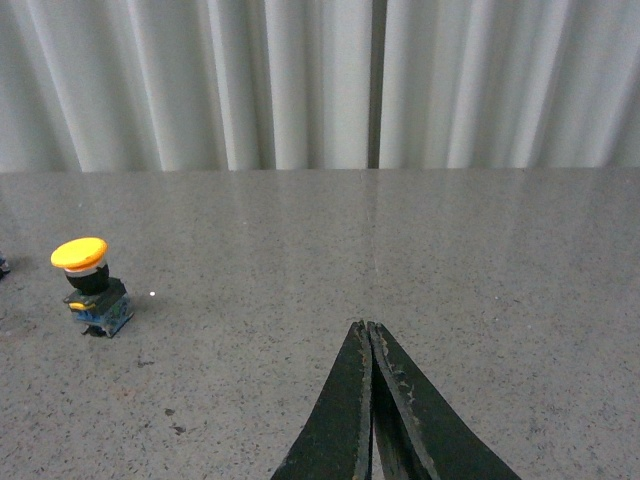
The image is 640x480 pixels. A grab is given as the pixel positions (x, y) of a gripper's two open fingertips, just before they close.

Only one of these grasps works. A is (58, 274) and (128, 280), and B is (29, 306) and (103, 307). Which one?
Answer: A

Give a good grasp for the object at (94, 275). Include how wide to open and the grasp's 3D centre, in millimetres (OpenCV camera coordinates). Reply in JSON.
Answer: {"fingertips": [[48, 295], [129, 269]], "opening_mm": 60, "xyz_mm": [-187, 30, 322]}

